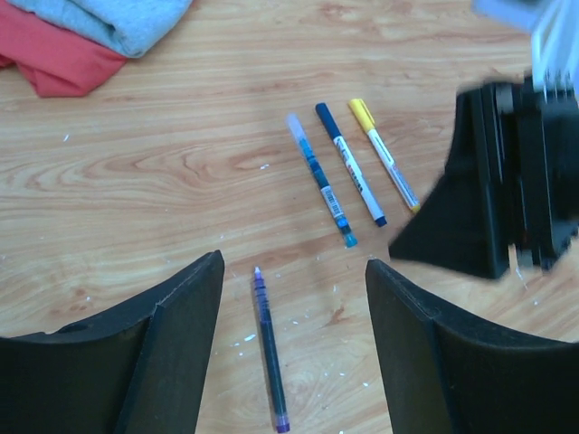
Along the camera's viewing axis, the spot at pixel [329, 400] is 26.8 cm out.
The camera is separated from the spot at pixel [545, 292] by 37.0 cm.
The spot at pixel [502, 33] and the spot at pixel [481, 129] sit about 50.6 cm from each other.
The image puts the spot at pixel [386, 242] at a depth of 33.6 cm.
